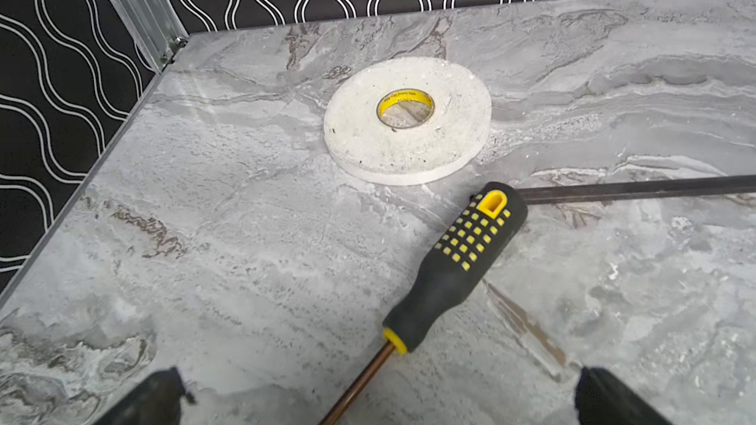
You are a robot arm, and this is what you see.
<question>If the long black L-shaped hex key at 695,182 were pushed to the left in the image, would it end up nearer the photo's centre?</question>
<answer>yes</answer>
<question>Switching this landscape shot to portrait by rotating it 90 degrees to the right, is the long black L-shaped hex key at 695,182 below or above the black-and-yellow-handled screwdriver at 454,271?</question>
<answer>below</answer>
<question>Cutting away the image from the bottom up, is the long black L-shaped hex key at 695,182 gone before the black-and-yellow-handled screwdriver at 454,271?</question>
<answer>no</answer>
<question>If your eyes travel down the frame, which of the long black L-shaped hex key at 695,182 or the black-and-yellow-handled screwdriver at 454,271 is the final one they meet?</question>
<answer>the black-and-yellow-handled screwdriver</answer>
